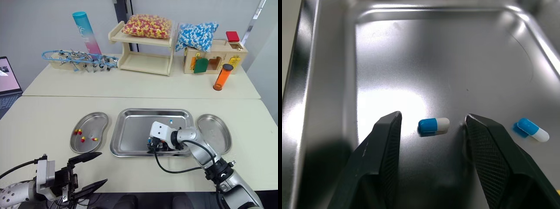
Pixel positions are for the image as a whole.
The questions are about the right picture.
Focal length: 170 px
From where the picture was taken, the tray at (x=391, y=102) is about 104 millimetres away.
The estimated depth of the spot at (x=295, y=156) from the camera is 64 millimetres.
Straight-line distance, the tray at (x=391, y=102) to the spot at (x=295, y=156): 54 millimetres.
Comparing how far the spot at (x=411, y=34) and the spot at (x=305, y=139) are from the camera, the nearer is the spot at (x=305, y=139).
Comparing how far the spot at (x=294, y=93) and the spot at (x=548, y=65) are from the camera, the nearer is the spot at (x=294, y=93).
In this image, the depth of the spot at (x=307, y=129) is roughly 72 millimetres.
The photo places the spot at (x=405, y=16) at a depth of 137 millimetres.
